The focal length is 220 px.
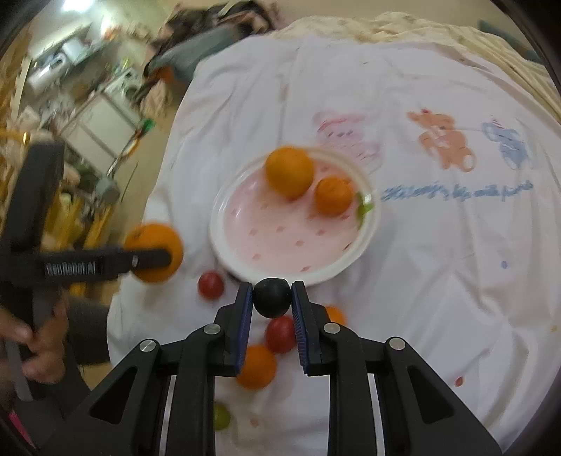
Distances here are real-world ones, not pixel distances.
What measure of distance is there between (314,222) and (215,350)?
201 millimetres

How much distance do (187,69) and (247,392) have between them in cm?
63.0

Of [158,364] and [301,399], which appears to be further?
[301,399]

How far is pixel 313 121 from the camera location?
0.328 metres

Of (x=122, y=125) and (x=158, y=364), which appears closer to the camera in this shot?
(x=158, y=364)

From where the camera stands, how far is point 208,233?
27.5 cm

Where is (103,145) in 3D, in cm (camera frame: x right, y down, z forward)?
(-185.6, -97.4, 169.6)

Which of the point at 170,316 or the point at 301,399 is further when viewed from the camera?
the point at 170,316

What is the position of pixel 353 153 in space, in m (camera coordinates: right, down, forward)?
(0.112, -0.110, 0.270)

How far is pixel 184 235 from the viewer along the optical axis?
0.915 feet

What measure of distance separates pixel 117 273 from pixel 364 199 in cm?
24.2

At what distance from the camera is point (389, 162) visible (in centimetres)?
24.2

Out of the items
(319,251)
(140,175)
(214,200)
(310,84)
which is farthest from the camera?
(140,175)

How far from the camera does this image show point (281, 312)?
0.114 meters

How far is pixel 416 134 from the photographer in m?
0.241

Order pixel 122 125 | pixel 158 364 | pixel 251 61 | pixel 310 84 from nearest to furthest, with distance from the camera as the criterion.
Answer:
pixel 158 364 → pixel 310 84 → pixel 251 61 → pixel 122 125

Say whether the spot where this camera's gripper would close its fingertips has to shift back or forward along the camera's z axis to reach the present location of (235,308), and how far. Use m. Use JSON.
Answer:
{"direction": "back", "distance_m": 0.035}

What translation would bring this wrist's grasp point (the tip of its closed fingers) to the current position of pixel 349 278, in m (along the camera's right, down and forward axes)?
(0.076, 0.008, 0.075)

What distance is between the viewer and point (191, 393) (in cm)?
4.7

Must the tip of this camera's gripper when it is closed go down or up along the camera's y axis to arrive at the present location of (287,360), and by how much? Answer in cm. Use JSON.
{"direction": "down", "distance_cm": 8.6}

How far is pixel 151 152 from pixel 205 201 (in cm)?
180.9

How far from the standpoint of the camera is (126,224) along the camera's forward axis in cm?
126.3

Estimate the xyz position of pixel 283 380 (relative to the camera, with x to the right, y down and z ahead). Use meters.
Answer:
(0.011, 0.139, 0.171)

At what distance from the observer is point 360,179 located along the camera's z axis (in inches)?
9.34

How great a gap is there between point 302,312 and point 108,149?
2673 millimetres

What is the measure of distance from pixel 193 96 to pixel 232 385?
0.548m

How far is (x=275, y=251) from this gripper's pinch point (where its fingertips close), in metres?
0.118
